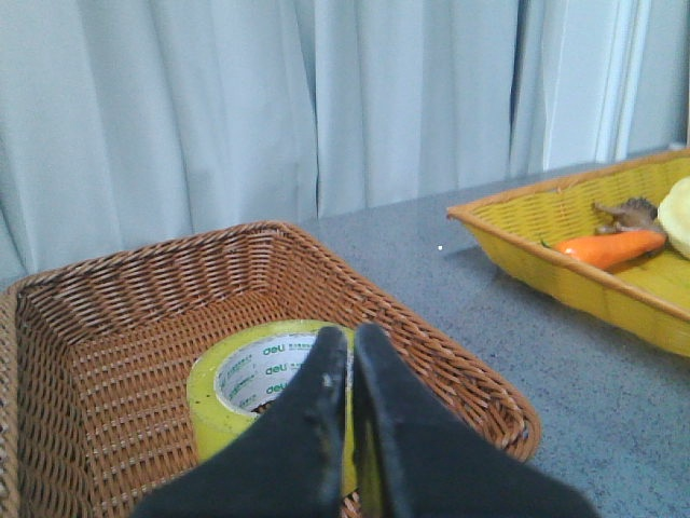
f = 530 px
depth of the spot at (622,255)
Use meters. 0.515 meters
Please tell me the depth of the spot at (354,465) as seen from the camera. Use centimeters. 10.3 centimeters
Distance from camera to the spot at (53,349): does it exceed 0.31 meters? yes
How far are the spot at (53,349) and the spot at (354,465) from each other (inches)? 14.5 inches
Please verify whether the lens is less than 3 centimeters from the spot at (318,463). no
